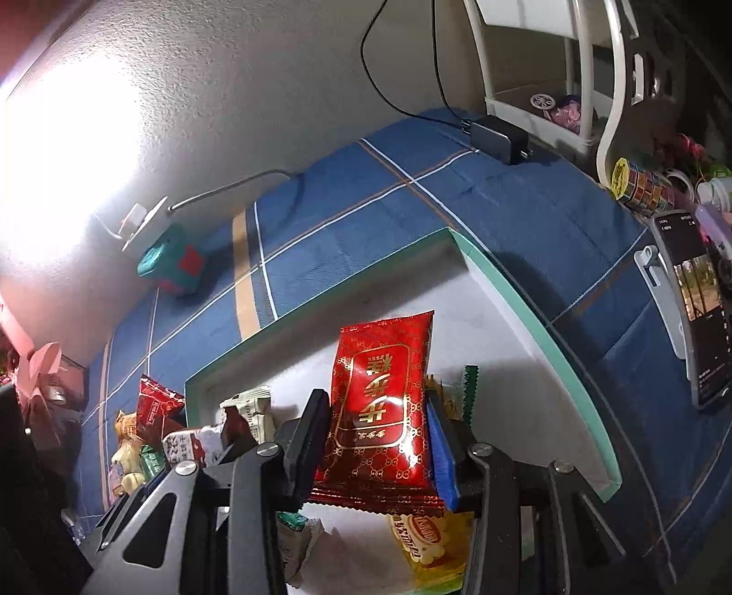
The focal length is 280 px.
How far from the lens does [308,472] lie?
7.6 centimetres

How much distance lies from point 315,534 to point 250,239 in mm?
356

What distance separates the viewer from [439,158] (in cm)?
31.0

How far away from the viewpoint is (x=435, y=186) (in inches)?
11.30

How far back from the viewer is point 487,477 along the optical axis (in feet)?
0.209

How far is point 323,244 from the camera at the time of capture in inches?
11.66

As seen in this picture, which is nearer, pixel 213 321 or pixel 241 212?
pixel 213 321

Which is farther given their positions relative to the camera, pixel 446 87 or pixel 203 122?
pixel 446 87

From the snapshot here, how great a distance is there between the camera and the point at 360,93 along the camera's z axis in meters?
0.330

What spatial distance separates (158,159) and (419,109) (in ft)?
1.407

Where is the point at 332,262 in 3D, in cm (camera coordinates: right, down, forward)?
(-3.8, -5.9, 27.9)

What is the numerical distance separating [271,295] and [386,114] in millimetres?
351

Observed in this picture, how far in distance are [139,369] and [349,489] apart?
1.405 ft

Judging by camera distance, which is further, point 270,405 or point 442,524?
point 270,405

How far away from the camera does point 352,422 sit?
10.7 cm

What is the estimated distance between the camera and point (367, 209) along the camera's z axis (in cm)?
30.1

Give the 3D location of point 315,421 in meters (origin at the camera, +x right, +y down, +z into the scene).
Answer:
(-0.019, 0.036, 0.095)
